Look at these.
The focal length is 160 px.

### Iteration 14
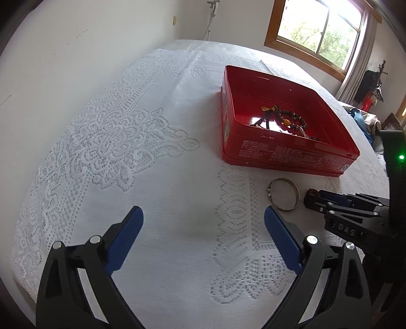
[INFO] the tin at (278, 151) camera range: 7.2 inches
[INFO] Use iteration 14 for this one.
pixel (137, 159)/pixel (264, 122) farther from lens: Pixel (264, 122)
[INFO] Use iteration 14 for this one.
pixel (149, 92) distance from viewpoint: 12.7 inches

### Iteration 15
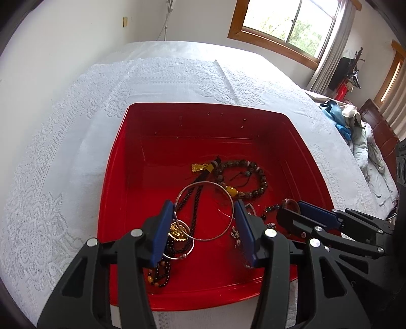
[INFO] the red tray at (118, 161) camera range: 6.3 inches
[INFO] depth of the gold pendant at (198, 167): 8.7 inches

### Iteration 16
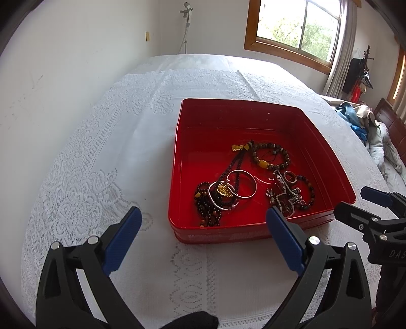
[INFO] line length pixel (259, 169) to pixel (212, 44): 68.5 inches
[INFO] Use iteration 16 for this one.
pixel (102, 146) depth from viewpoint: 11.2 inches
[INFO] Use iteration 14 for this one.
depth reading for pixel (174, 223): 6.3 inches
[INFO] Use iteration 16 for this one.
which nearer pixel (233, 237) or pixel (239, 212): Pixel (233, 237)
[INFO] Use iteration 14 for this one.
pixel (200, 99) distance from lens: 12.2 inches
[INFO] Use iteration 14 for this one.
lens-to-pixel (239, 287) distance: 4.7 inches
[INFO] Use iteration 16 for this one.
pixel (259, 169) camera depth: 10.0 inches
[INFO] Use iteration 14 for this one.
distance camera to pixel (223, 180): 7.7 inches
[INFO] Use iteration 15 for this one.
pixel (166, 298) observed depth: 4.4 inches
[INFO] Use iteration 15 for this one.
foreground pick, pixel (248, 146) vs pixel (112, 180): Pixel (112, 180)
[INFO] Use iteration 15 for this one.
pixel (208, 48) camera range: 27.3 inches
